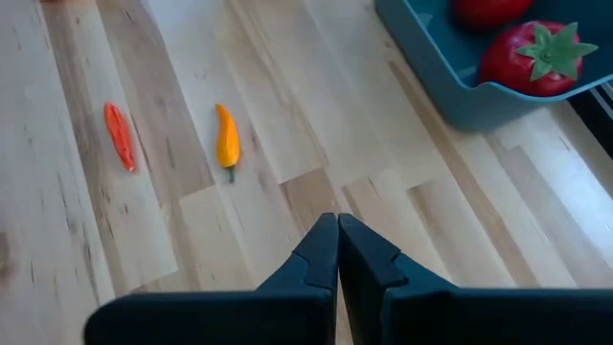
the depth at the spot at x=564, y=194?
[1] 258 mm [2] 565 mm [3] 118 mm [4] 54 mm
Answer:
[1] 258 mm
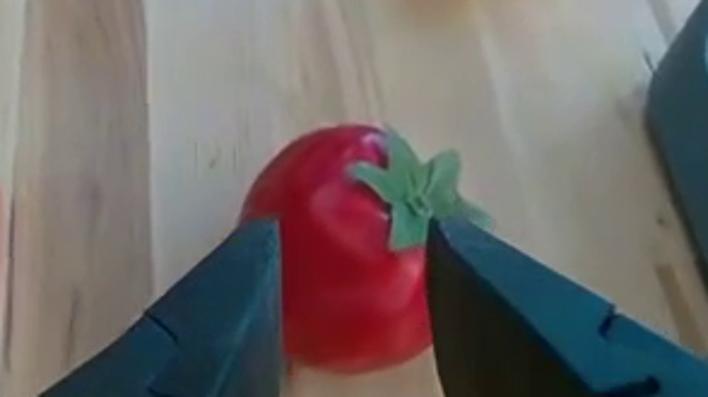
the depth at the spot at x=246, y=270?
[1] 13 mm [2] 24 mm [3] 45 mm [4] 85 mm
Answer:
[4] 85 mm
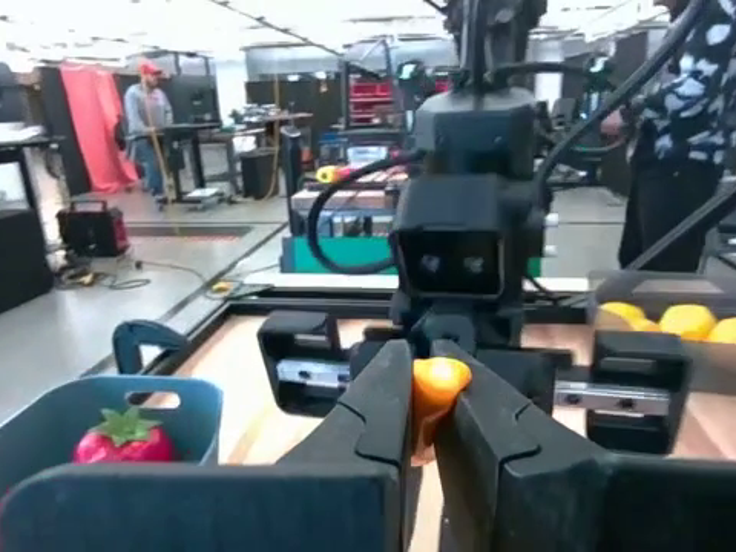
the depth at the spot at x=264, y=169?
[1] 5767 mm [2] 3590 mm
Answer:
[1] 5767 mm
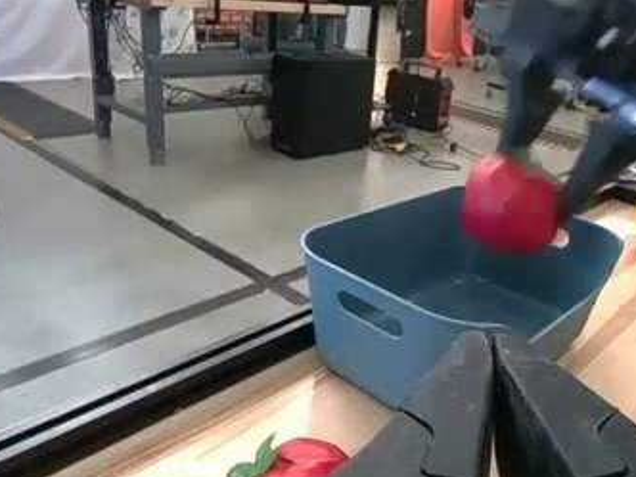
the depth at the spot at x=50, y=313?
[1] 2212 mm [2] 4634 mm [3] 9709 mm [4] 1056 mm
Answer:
[1] 2212 mm
